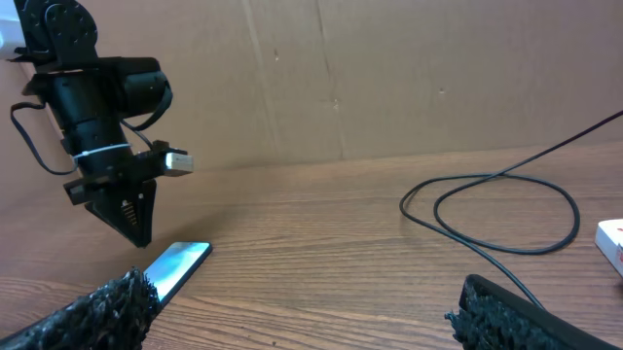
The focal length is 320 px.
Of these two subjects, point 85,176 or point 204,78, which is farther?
point 204,78

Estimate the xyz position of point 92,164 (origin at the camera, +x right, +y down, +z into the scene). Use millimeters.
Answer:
(-229, -9, 332)

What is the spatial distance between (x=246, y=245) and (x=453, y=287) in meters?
0.27

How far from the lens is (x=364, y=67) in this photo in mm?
571

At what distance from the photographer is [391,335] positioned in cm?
28.0

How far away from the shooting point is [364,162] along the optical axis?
0.62 meters

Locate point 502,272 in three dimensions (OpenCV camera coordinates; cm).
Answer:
(19.5, 10.0, 31.5)

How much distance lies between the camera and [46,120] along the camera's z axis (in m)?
0.90

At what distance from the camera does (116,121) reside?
35.6 centimetres

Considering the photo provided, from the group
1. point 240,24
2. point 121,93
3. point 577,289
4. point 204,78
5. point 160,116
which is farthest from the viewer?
point 204,78

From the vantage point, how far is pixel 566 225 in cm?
35.4

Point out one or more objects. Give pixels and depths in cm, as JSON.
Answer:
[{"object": "brown cardboard wall", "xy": [388, 78], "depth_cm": 56.6}]

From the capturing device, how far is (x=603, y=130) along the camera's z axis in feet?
1.64

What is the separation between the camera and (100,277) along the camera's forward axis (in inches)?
17.98

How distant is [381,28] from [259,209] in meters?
0.37

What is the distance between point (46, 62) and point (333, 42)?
1.381 feet

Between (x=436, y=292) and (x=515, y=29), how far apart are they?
0.42 metres

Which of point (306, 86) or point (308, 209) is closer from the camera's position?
point (308, 209)
